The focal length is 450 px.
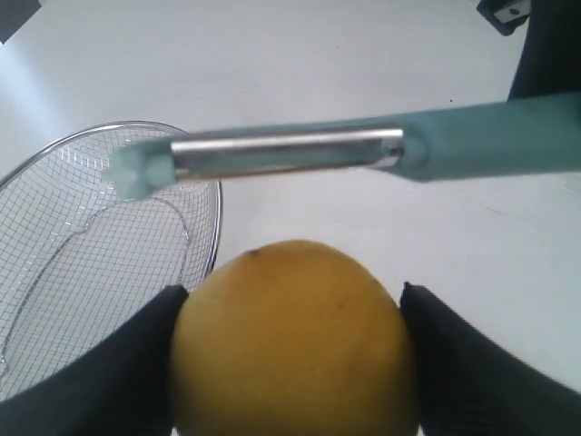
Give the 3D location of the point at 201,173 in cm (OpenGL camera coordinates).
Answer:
(-2.4, 0.7, -12.1)

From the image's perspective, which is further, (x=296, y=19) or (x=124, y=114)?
(x=296, y=19)

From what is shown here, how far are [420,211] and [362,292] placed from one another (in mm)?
327

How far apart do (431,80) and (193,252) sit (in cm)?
33.8

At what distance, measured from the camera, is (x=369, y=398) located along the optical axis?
0.088m

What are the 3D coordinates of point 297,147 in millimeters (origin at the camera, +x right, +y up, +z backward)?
(2, 14, -121)

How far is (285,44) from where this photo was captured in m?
0.593

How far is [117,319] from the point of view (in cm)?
35.9

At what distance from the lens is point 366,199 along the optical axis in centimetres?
42.4

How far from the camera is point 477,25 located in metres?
0.583

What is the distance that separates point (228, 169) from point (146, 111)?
446 mm

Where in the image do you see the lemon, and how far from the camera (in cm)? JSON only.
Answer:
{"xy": [291, 344], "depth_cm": 8.8}

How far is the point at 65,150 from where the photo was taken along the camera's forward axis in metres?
0.414

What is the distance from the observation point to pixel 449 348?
0.086 meters

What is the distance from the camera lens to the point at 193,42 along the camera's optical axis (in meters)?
0.613

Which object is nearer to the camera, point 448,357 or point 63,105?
point 448,357

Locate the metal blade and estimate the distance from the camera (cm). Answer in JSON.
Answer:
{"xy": [285, 150], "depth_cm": 12.1}

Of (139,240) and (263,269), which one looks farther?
(139,240)
